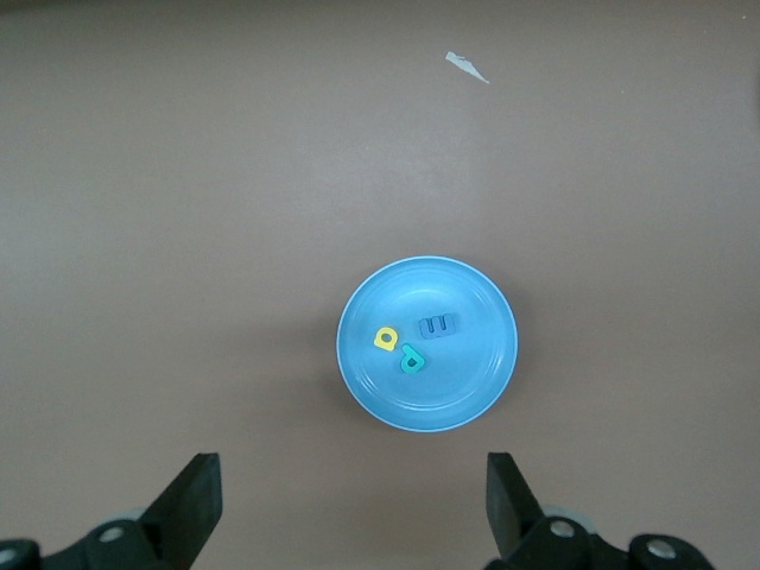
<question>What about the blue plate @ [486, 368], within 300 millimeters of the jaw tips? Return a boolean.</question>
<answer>False</answer>
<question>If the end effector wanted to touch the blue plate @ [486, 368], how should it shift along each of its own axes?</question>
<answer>125 millimeters right, 57 millimeters down, 348 millimeters forward</answer>
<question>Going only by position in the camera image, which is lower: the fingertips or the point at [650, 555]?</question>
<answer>The point at [650, 555]</answer>
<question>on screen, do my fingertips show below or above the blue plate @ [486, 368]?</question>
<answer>Below</answer>
